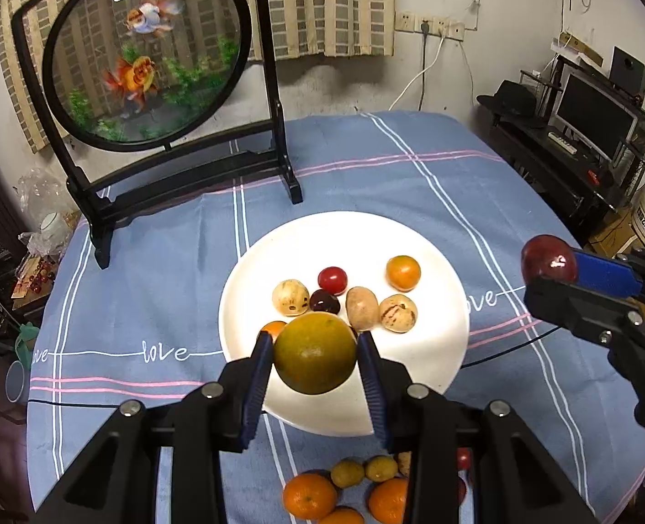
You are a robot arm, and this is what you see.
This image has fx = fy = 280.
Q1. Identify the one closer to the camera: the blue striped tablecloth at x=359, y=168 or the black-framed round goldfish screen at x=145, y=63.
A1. black-framed round goldfish screen

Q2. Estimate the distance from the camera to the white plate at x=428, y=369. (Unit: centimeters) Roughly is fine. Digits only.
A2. 24

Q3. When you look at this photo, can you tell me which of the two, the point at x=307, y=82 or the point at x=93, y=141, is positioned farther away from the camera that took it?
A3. point at x=307, y=82

